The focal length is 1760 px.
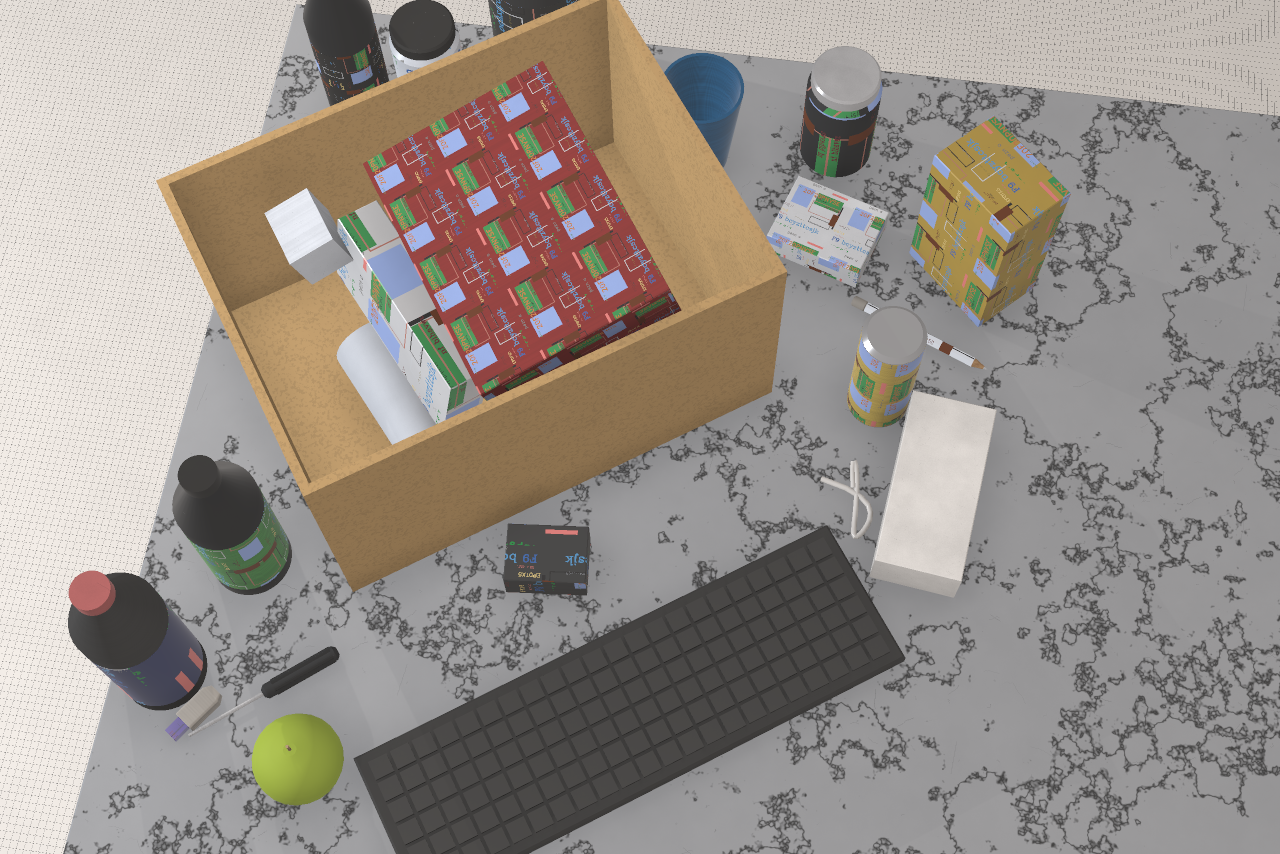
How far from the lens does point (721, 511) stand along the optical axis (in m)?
1.50

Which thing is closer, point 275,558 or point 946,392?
point 275,558

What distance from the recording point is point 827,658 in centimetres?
143.0

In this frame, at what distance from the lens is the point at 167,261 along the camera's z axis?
7.533 feet

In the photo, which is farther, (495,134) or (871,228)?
(871,228)

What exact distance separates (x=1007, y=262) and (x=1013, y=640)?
12.35 inches

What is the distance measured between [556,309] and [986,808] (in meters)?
0.52

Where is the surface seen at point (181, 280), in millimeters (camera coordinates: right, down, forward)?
(-596, -190, 2285)

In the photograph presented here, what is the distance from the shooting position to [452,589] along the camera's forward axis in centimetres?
147.3

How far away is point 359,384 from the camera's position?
149.0 cm

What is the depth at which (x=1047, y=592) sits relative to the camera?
1.46 m

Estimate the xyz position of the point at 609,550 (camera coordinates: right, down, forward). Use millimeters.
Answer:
(-26, 104, 1485)

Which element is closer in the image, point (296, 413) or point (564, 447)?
point (564, 447)

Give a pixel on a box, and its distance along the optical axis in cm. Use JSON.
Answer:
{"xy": [404, 313], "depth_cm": 139.0}

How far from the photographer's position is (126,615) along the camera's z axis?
1.29m

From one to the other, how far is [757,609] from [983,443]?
236 millimetres

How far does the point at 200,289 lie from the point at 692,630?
109.6cm

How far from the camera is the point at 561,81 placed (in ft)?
4.98
